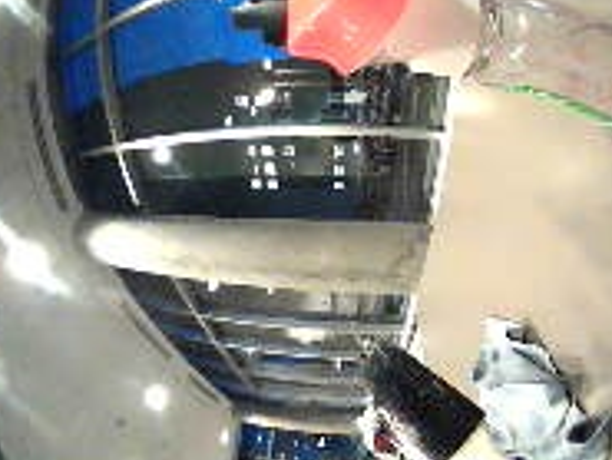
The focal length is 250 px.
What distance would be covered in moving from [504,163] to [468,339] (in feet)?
1.333

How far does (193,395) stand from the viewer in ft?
14.611

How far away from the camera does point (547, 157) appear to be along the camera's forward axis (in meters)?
0.227

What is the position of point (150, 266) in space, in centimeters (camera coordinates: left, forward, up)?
(158.0, 239.0, -36.5)

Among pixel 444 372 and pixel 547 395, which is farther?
pixel 444 372

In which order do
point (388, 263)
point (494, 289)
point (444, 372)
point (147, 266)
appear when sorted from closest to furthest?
1. point (494, 289)
2. point (444, 372)
3. point (388, 263)
4. point (147, 266)

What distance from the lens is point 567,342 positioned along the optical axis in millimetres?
174

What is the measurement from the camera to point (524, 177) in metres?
0.289

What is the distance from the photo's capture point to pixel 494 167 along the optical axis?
1.273ft

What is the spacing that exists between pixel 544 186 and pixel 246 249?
6.549ft

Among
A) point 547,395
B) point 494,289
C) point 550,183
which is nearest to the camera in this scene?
point 547,395

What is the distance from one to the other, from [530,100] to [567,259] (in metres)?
0.252

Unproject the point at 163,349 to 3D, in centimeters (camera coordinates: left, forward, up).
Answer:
(256.0, 396.1, -202.6)

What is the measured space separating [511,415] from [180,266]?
2.490 metres

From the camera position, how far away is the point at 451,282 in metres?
0.626

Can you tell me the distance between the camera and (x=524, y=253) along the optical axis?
28.8 cm

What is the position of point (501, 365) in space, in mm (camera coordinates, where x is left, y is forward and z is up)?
(-266, 260, -204)

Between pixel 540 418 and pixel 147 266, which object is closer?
pixel 540 418

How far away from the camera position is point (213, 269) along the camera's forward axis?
85.36 inches

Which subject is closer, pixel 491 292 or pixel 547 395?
pixel 547 395

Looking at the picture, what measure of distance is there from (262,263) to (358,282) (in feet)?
2.520

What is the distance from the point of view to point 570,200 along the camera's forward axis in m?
0.187

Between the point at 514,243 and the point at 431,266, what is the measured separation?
1.794ft
